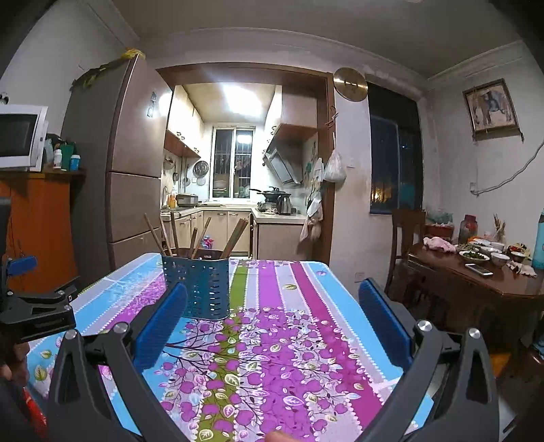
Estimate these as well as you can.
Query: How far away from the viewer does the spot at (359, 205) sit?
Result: 1.66 metres or so.
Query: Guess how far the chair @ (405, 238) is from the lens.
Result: Depth: 1.72 metres.
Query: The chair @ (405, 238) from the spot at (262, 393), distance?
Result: My estimate is 1.97 metres.
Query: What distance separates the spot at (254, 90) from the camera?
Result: I'd say 2.25 metres.
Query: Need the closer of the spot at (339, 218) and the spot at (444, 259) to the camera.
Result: The spot at (444, 259) is closest.
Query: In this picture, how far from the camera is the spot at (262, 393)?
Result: Somewhere near 0.23 metres.
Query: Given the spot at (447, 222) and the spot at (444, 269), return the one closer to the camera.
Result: The spot at (444, 269) is closest.
